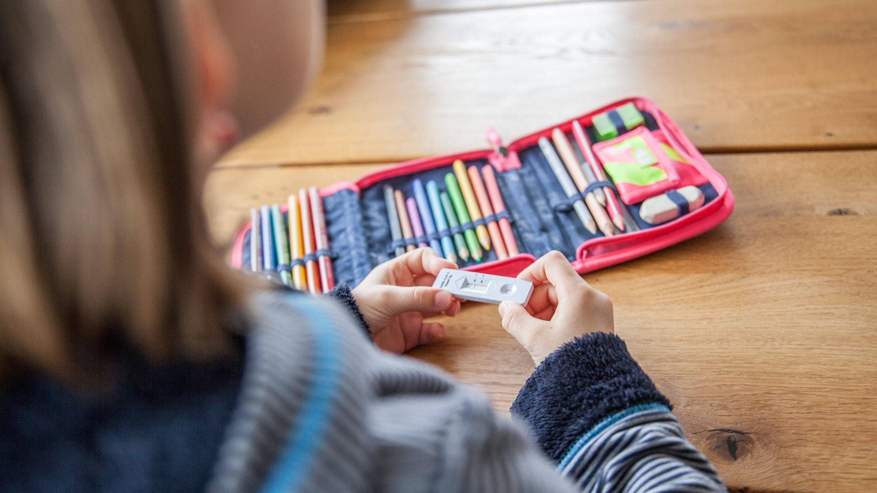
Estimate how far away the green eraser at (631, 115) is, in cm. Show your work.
Edge pixels: (623, 104), (636, 127)
Real size parallel to the image plane ≈ 3.3 cm
Size in the image = √((636 − 623)² + (127 − 104)²) = 26 px
Focal length ≈ 640 px
Depth = focal length × real size / size in the image = 640 × 3.3 / 26 = 81.2 cm
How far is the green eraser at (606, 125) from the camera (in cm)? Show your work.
Edge pixels: (601, 113), (609, 139)
Real size parallel to the image plane ≈ 3.5 cm
Size in the image = √((609 − 601)² + (139 − 113)²) = 27 px
Depth = focal length × real size / size in the image = 640 × 3.5 / 27 = 83.0 cm
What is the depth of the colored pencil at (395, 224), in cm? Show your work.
Edge pixels: (386, 184), (400, 255)
Real size parallel to the image plane ≈ 8.8 cm
Size in the image = √((400 − 386)² + (255 − 184)²) = 72 px
Depth = focal length × real size / size in the image = 640 × 8.8 / 72 = 78.2 cm
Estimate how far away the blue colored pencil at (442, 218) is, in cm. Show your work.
Edge pixels: (425, 185), (458, 263)
Real size parallel to the image plane ≈ 10.1 cm
Size in the image = √((458 − 425)² + (263 − 185)²) = 85 px
Depth = focal length × real size / size in the image = 640 × 10.1 / 85 = 76.0 cm
